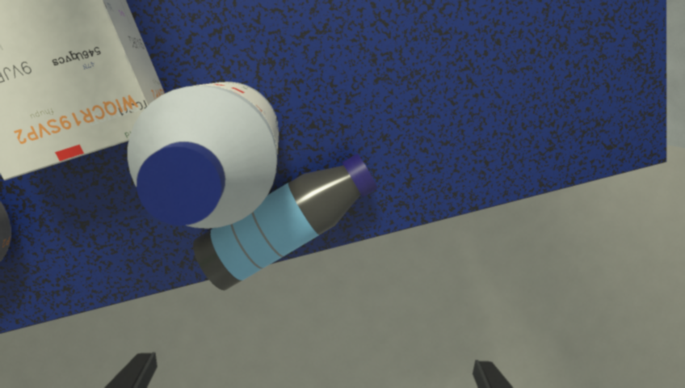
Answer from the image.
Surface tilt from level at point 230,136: 58°
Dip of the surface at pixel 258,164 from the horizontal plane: 58°
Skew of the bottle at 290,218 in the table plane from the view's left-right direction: 30°
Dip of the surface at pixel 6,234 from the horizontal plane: 90°
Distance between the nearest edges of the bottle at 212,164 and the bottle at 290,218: 1.7 cm
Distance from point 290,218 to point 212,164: 14.6 cm
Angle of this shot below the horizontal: 73°
